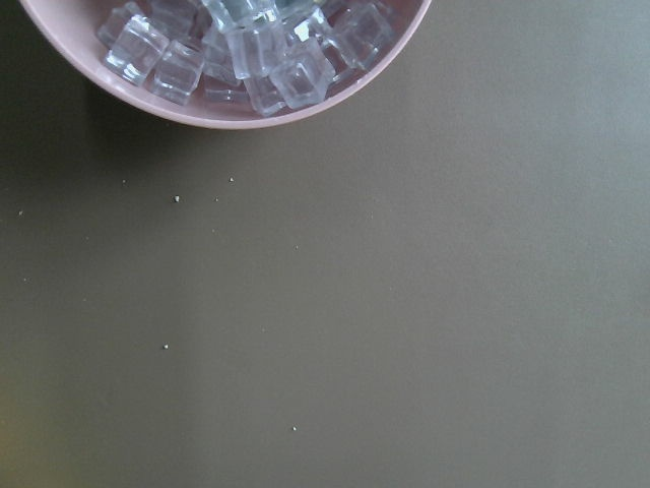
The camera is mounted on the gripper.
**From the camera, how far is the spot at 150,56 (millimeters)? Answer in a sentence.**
Seen from the camera, the spot at 150,56 lies at a depth of 235 millimeters.

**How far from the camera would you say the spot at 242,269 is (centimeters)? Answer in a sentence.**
From the lens, the spot at 242,269 is about 31.8 centimeters away.

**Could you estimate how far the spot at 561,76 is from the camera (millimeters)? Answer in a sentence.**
The spot at 561,76 is at a depth of 321 millimeters.

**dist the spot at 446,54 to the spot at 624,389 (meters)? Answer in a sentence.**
Taking depth into account, the spot at 446,54 and the spot at 624,389 are 0.282 meters apart.

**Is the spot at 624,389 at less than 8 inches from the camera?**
Nope.

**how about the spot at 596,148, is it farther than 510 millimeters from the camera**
Nope.

